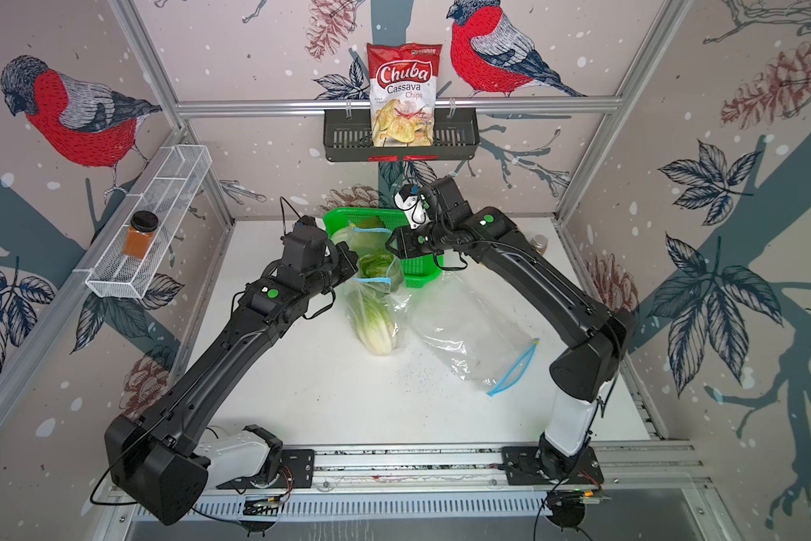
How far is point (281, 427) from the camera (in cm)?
81.2
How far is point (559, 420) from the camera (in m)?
0.603
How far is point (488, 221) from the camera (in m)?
0.554
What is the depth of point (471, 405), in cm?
83.4
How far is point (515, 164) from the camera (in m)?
1.157
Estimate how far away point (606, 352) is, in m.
0.449
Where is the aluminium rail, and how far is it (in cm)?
(472, 466), 76.2 cm
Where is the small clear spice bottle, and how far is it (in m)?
(540, 243), 1.016 m
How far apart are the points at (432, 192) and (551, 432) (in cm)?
48.9
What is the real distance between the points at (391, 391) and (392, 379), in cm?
3.0
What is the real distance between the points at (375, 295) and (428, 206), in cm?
26.4
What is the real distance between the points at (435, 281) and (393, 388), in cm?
30.7
